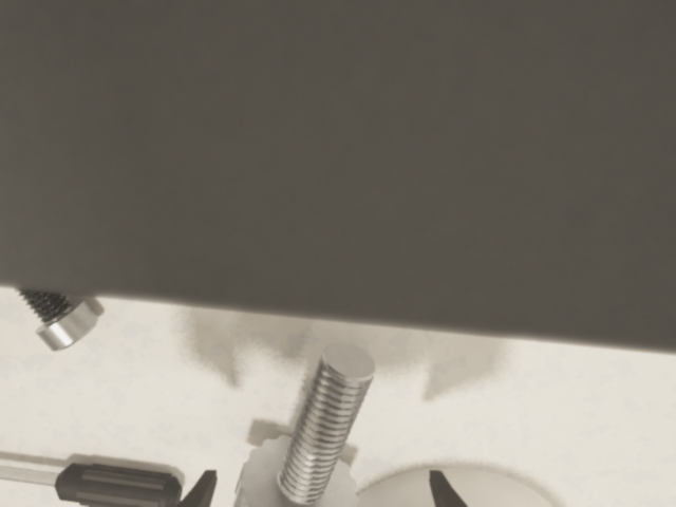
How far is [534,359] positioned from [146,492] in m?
0.140

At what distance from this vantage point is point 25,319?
15.8 centimetres

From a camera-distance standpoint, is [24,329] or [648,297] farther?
[24,329]

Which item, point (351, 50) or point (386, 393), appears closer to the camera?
point (351, 50)

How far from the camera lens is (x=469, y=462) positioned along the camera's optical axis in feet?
0.563

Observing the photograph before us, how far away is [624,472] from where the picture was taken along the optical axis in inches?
6.67

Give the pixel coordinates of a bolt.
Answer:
(313, 440)

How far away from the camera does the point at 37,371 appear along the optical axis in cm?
16.6

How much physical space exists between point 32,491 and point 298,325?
0.135 metres

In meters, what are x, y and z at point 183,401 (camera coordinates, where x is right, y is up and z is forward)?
(-0.053, -0.051, 0.168)

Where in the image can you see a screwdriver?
(104,485)

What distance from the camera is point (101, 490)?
17.2cm

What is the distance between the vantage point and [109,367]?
16.4cm

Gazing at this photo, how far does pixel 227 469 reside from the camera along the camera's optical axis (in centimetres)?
18.0

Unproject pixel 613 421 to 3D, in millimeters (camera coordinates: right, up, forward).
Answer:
(90, -55, 160)

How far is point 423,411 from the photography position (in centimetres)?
16.3

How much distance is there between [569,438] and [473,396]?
3.7 cm

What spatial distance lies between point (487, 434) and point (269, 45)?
0.162 metres

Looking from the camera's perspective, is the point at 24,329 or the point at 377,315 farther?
the point at 24,329
